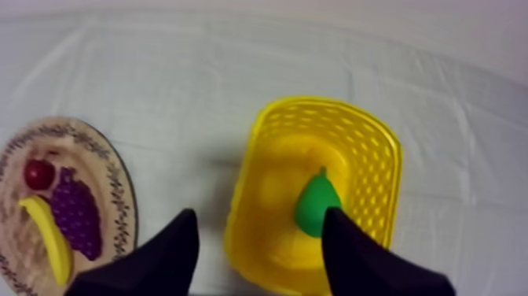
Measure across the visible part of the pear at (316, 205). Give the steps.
Physical size: about 7.0 cm
Edges: (301, 229), (331, 184)
Size in the image = sqrt((331 - 301)^2 + (229 - 184)^2) = 54 px
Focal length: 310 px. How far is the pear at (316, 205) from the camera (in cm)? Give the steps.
Depth = focal length * physical size / size in the image = 310 * 7.0 / 54 = 40.2 cm
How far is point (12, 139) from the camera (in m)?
0.369
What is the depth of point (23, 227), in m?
0.351
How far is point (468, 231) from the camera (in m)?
0.435
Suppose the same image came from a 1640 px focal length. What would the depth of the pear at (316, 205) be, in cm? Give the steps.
Depth = focal length * physical size / size in the image = 1640 * 7.0 / 54 = 212.6 cm
